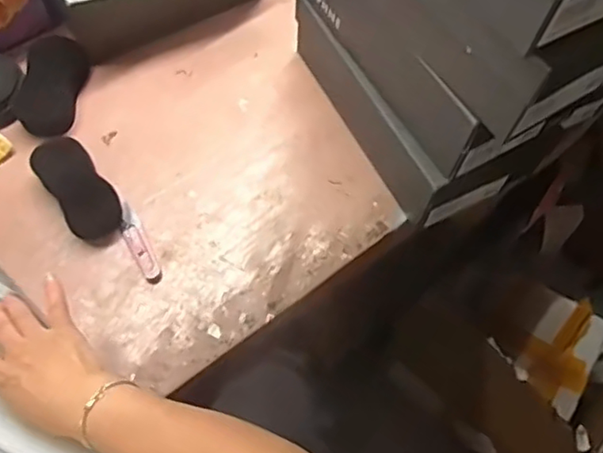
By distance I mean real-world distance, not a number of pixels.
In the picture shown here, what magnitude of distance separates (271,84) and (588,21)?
417 millimetres

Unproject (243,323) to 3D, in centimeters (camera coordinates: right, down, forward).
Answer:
(-6.2, 10.3, 62.8)

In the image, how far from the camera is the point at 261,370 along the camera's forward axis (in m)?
0.64

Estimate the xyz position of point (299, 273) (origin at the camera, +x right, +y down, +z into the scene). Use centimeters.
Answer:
(-0.4, 5.2, 65.5)

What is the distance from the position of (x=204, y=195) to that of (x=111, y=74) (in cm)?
21.1

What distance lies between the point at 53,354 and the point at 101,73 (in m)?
0.41

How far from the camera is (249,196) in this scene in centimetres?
69.3

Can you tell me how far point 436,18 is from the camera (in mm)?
531

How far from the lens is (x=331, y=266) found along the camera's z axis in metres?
0.66

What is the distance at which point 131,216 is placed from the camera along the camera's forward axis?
2.224ft

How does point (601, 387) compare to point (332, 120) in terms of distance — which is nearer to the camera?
point (332, 120)

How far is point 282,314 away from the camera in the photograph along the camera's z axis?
0.64 meters

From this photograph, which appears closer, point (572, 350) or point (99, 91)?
point (99, 91)

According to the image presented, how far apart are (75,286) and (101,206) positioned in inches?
3.73

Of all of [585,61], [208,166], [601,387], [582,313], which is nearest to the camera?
[585,61]

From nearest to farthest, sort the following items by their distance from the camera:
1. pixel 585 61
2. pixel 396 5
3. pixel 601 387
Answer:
pixel 585 61 < pixel 396 5 < pixel 601 387

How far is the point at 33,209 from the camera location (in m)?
0.67

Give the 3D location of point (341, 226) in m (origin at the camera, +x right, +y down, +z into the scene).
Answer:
(0.044, 0.001, 0.679)

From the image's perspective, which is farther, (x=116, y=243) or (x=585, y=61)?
(x=116, y=243)

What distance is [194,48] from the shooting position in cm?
79.6

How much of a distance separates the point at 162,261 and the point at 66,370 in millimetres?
207

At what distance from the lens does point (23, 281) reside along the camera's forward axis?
0.64 meters

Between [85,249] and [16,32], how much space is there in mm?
310
